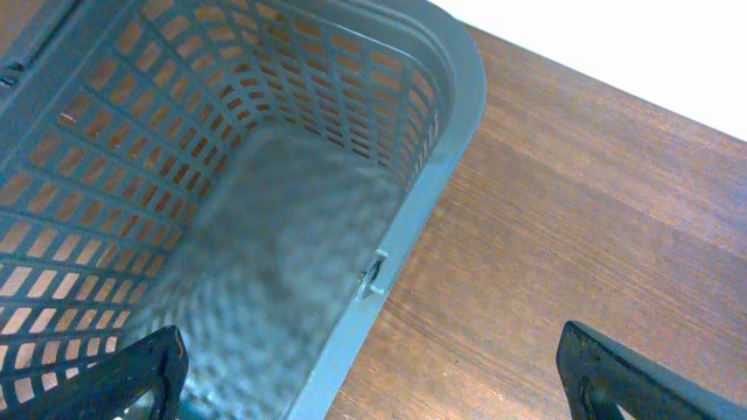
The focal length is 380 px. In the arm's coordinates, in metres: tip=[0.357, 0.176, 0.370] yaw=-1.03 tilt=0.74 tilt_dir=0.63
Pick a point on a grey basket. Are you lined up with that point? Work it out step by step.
Grey basket: at (305, 100)
Going straight down, the gripper lands at: (398, 324)
Offset right in the picture ~ -0.100 m
Offset up in the picture ~ 0.237 m
Picture right, in the arm's axes = (cos(yaw), sin(yaw)) = (cos(-1.03), sin(-1.03)) = (0.515, -0.857)
Picture up, in the arm's axes = (-sin(yaw), cos(yaw)) = (0.857, 0.515)
Move = offset right * picture right + offset up * picture up = -0.100 * (0.515, -0.857) + 0.237 * (0.857, 0.515) = (0.152, 0.208) m
Target = tip + move = (0.357, 0.176) + (0.152, 0.208) = (0.509, 0.384) m
Distance to move = sqrt(0.152**2 + 0.208**2) = 0.258 m
Lined up (within 0.02 m)? 0.258 >= 0.02, so no
